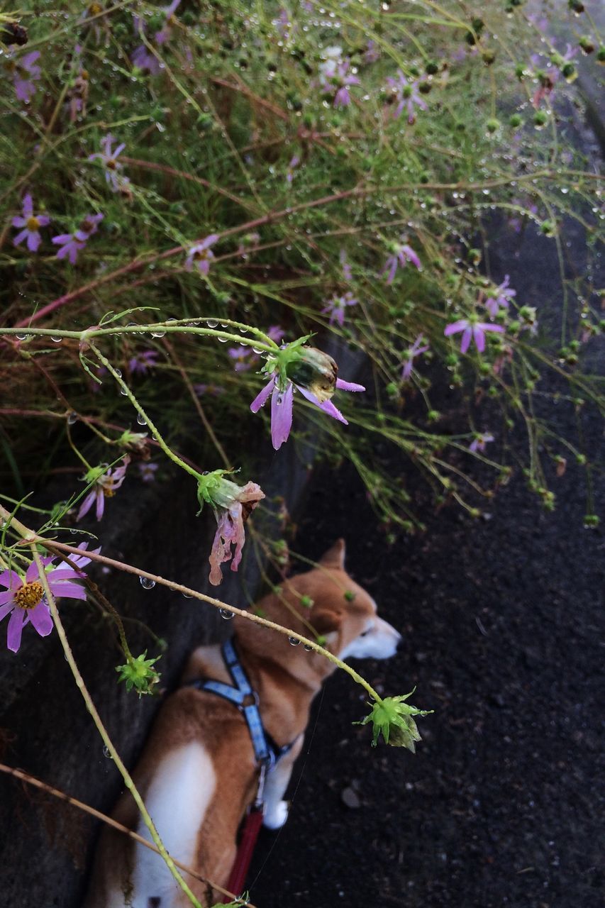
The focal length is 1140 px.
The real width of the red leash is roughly 0.02 m.
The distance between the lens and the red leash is 1.50 m.
